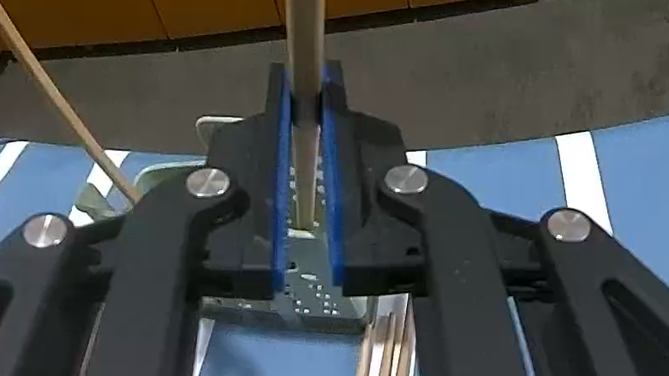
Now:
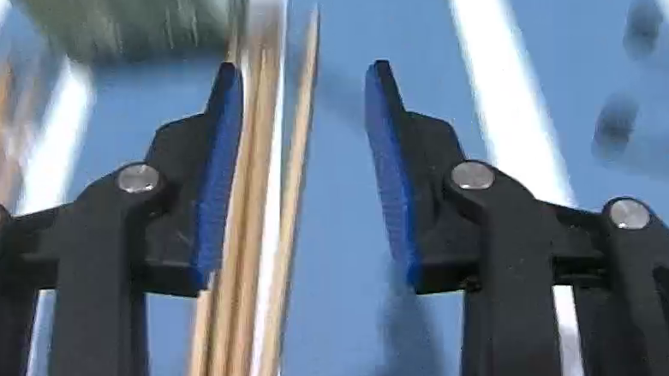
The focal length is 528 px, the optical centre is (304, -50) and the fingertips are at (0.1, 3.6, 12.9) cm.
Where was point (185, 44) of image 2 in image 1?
[320, 326]
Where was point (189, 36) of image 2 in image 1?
[323, 321]
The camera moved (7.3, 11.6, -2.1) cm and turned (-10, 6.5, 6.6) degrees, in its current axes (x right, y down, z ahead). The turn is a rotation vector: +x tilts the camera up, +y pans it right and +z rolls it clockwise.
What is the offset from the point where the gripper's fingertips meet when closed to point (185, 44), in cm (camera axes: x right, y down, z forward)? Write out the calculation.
Same point in image 1: (320, 326)
Lens distortion: too large to triangulate
Depth by eye ≈ 31.5 cm
Right of the camera ≈ -7.3 cm
Down from the camera ≈ 5.8 cm
Offset = (right, down, depth) - fingertips = (-7.3, 5.8, 31.5) - (0.1, 3.6, 12.9) = (-7.4, 2.2, 18.6) cm
Between the fingers? no
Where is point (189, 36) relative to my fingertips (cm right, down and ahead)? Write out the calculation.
Same point in image 1: (323, 321)
Lens distortion: too large to triangulate
Depth by eye ≈ 31.1 cm
Right of the camera ≈ -6.9 cm
Down from the camera ≈ 5.2 cm
Offset = (right, down, depth) - fingertips = (-6.9, 5.2, 31.1) - (0.1, 3.6, 12.9) = (-7.0, 1.6, 18.2) cm
Between the fingers? no
